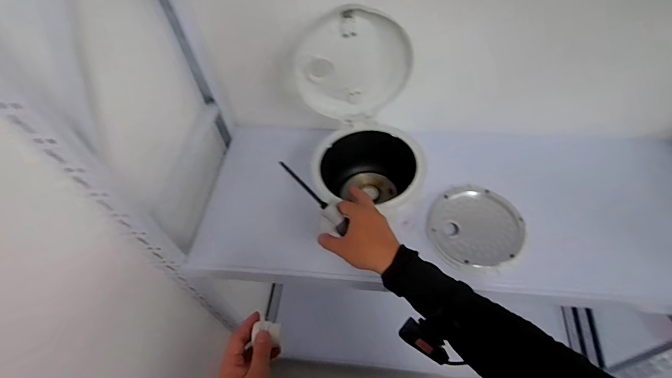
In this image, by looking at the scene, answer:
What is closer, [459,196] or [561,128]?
[459,196]

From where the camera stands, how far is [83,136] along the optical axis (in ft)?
1.850

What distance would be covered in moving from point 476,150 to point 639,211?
44.9 cm

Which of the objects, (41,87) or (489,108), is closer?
(41,87)

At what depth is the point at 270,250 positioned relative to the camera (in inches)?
46.23

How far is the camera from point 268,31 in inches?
36.50

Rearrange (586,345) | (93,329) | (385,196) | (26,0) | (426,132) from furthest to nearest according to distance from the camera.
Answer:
(586,345)
(426,132)
(385,196)
(93,329)
(26,0)

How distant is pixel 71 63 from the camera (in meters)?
0.552

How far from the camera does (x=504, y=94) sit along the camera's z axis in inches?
44.07

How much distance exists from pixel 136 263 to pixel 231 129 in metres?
0.444

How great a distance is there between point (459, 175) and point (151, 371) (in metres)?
1.025

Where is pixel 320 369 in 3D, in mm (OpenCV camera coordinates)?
(-69, 806, 1711)

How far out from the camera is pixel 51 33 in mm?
524

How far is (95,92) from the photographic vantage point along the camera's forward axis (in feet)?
2.012

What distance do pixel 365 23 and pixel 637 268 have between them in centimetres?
93.7

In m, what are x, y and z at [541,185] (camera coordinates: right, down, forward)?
(0.614, -0.009, 1.137)

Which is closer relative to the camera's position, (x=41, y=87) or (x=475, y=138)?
(x=41, y=87)

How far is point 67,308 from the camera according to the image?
1.978ft

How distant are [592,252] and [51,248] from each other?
49.15 inches

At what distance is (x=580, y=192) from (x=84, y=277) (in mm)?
1180

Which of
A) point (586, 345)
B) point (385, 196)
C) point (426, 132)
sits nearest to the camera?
point (385, 196)

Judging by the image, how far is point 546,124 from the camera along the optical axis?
1.049m

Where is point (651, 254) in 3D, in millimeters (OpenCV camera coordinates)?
(783, 162, 933)
